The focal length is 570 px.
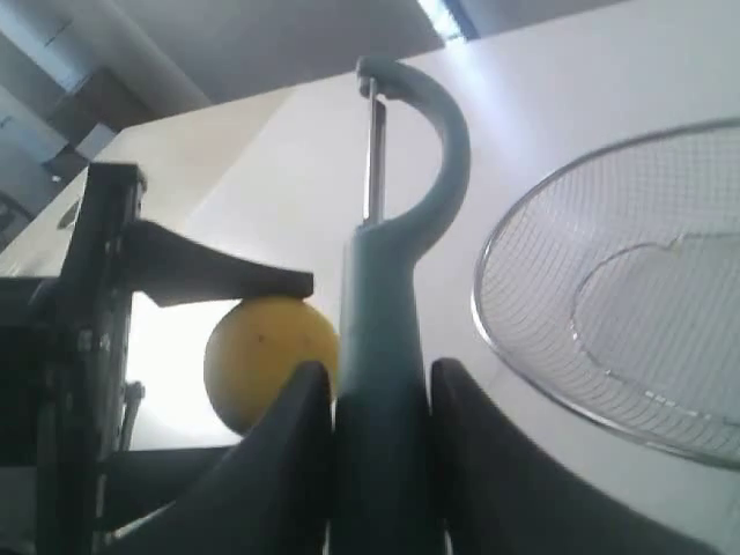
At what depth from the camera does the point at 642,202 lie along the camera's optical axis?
0.426 m

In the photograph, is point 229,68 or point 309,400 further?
point 229,68

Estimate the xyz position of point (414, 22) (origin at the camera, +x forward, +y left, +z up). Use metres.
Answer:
(1.566, -0.126, 0.624)

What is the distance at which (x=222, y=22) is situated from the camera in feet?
6.751

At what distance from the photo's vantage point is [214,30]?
6.943ft

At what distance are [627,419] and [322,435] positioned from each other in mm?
292

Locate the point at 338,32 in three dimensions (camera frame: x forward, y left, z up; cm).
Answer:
(176.5, 9.3, 67.1)

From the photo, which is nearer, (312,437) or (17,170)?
(312,437)

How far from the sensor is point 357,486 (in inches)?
3.74

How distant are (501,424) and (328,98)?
0.914m

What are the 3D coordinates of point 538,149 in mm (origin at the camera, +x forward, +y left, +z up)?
(555, -165, 98)

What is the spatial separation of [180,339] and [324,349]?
0.557 meters

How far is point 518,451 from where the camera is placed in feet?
0.256

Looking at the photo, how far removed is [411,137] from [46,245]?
2.513 feet

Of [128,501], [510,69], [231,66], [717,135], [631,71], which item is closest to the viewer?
[128,501]

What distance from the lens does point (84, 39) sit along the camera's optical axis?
7.850 ft

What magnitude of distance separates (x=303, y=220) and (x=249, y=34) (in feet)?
4.997

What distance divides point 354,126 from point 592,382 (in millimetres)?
552

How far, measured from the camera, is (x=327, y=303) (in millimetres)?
583

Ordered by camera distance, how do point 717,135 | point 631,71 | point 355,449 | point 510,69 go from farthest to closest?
1. point 510,69
2. point 631,71
3. point 717,135
4. point 355,449

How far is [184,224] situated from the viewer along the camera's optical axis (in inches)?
36.51

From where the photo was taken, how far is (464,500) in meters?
0.073

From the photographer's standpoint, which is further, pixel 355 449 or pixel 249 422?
pixel 249 422
